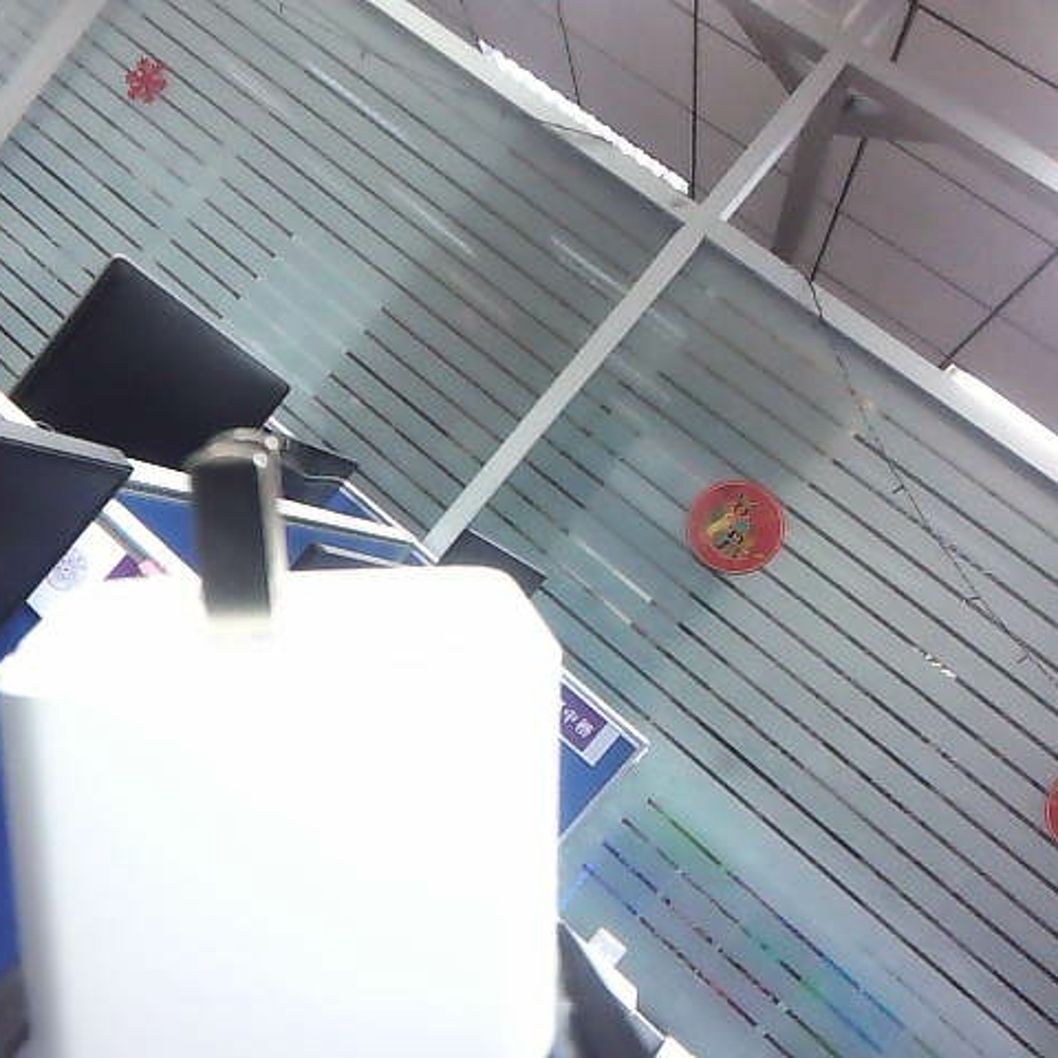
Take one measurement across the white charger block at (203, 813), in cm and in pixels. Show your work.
Real size ~ 4.8 cm
Endpoints: (9, 813), (554, 813)
Size in pixels = 554 - 9 = 545 px
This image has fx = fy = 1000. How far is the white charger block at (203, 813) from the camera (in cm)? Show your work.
Distance = focal length * real size / size in pixels = 1000 * 4.8 / 545 = 8.8 cm
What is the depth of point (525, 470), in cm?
178.0
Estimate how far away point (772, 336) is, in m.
1.686
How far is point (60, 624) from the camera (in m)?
0.098
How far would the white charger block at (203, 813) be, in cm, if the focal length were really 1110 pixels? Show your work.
Distance = focal length * real size / size in pixels = 1110 * 4.8 / 545 = 9.8 cm
